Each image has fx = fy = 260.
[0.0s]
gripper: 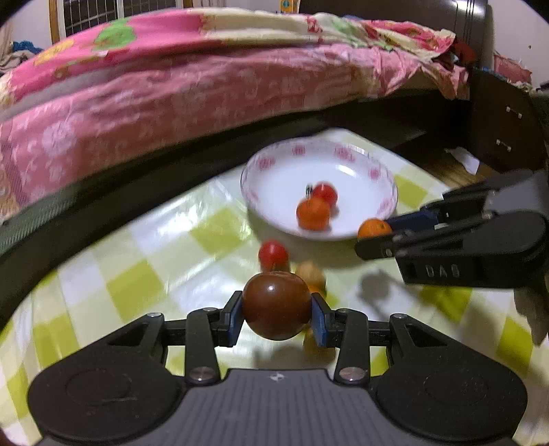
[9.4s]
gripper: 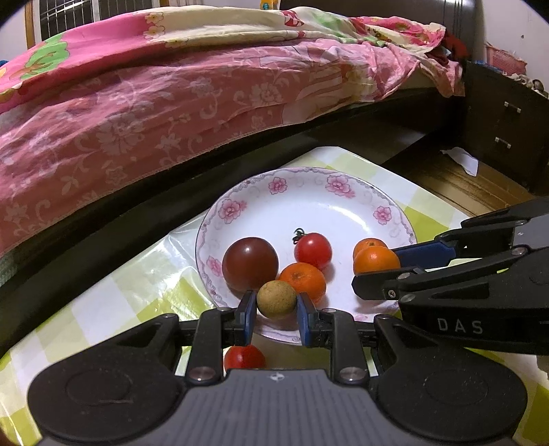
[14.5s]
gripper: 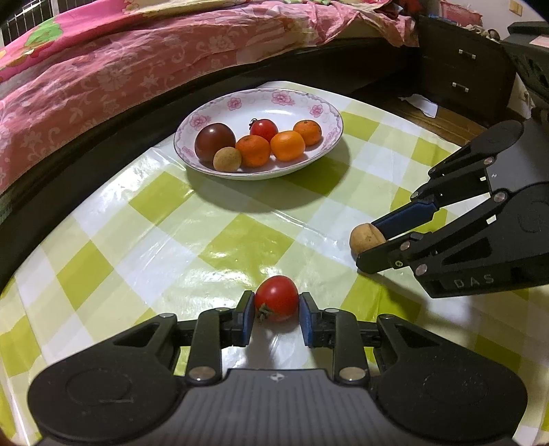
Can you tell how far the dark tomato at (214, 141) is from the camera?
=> 23.0 centimetres
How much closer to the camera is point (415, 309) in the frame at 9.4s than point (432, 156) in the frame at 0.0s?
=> 89.7 centimetres
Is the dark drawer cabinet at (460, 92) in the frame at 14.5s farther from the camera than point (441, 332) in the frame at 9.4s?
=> yes
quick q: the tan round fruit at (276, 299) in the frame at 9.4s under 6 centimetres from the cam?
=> no
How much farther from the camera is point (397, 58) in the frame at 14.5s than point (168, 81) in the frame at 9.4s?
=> 61.7 centimetres
